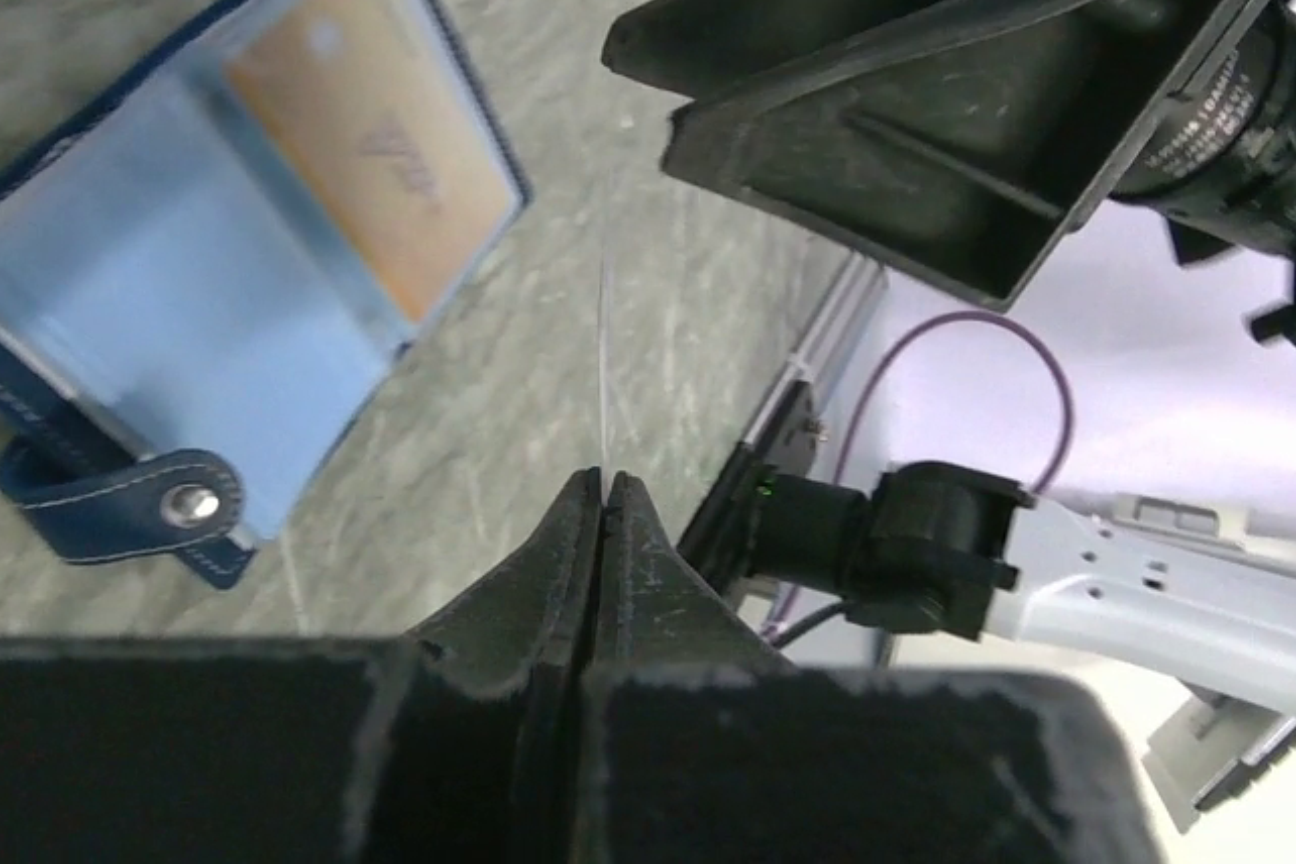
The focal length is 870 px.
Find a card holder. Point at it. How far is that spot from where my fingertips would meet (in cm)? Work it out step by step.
Where the fingertips would meet: pixel (612, 489), depth ≈ 14.9 cm
Card holder: pixel (176, 291), depth ≈ 18.6 cm
Ahead = object depth − fingertip depth = 18.6 − 14.9 = 3.7 cm
Right of the fingertips ≈ -9.5 cm
Down from the fingertips ≈ -3.8 cm
Straight-line distance = √(ahead² + right² + down²) = √(3.7² + (-9.5)² + (-3.8)²) = 10.9 cm
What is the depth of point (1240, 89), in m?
0.202
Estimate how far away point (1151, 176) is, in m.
0.220
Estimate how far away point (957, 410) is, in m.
0.774
